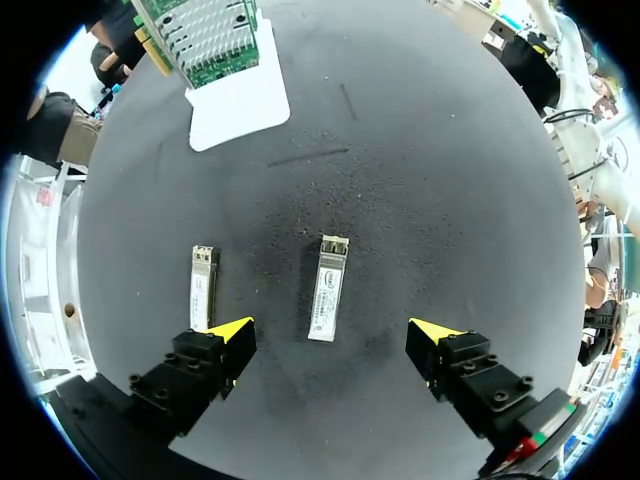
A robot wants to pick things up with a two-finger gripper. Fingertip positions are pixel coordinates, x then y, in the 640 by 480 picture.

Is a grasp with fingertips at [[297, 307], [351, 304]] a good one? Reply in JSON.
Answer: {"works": true}

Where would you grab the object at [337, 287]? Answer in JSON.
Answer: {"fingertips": [[295, 284], [360, 294]]}

